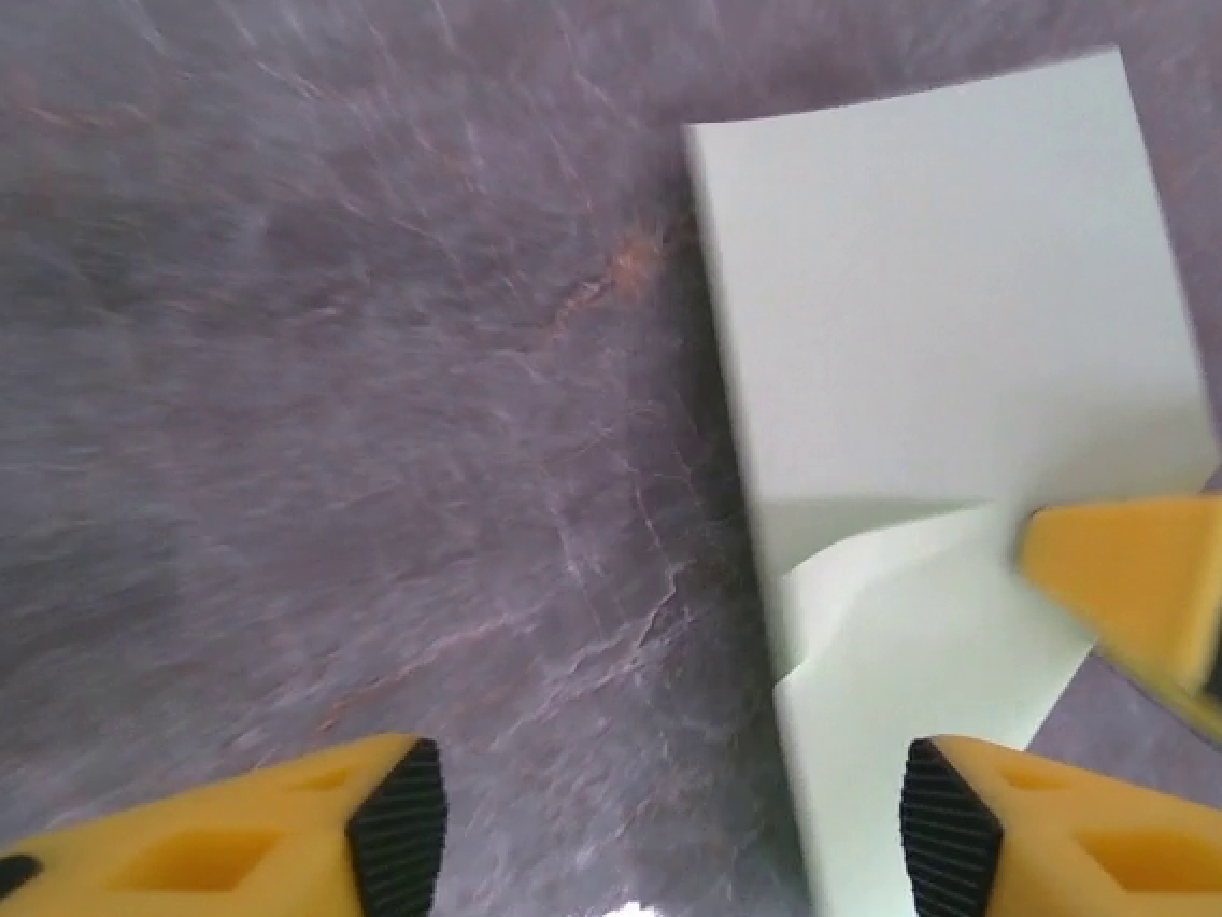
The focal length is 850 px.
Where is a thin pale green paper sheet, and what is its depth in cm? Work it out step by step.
Pixel: (956, 339)
Endpoints: (757, 551), (1205, 477)
Span in the image = √((1205 - 757)² + (551 - 477)²) = 454 px
True span ≈ 9.5 cm
Distance = focal length · true span / span in the image = 850 · 9.5 / 454 = 17.8 cm
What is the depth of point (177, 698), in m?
0.14
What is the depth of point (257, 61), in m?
0.15
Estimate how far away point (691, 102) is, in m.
0.21
